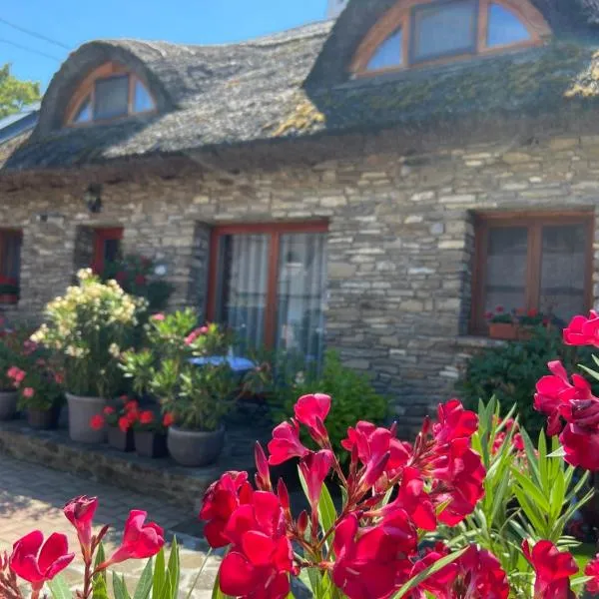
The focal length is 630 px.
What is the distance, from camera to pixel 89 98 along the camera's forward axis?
28.2 ft

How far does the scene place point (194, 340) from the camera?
509 cm

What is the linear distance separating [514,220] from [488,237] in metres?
0.27

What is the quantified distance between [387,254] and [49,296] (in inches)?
184

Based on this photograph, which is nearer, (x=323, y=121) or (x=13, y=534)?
(x=13, y=534)

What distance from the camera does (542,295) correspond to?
17.7 feet

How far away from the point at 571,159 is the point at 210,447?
12.0 feet

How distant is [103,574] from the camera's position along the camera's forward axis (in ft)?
3.57

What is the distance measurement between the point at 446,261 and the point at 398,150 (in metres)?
1.11

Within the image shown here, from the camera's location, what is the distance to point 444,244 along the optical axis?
5.54m

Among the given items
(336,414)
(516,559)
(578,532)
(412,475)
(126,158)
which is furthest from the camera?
(126,158)

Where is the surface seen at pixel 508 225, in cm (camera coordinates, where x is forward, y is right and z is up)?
(560, 185, 66)

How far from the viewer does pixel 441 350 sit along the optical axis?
18.0 ft

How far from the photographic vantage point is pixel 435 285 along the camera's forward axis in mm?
5559

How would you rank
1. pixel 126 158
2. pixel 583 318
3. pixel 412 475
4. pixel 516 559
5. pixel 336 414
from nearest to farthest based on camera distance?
pixel 412 475, pixel 583 318, pixel 516 559, pixel 336 414, pixel 126 158

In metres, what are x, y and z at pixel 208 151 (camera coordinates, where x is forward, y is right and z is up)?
(6.10, -0.88, 1.43)

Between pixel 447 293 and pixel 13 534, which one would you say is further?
pixel 447 293

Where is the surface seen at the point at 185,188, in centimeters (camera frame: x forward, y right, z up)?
(707, -128, 125)

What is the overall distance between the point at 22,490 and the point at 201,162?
3396 millimetres

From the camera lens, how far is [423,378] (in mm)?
5570

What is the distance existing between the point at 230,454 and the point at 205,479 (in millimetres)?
688

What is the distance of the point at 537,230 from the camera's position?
214 inches

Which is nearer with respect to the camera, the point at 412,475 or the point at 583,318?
the point at 412,475
